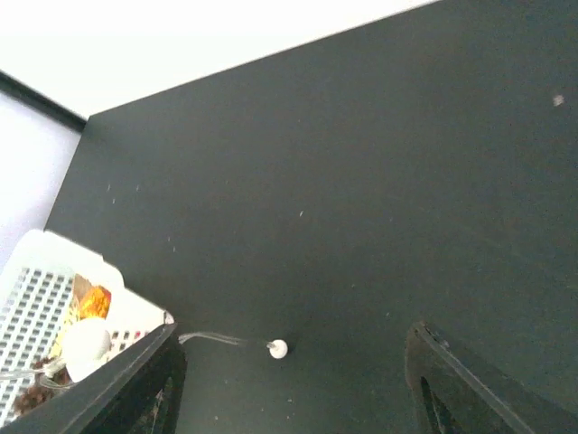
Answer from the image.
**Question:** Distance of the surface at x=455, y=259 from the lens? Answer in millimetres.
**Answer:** 265mm

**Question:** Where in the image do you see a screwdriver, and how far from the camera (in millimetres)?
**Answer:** No screwdriver in this image

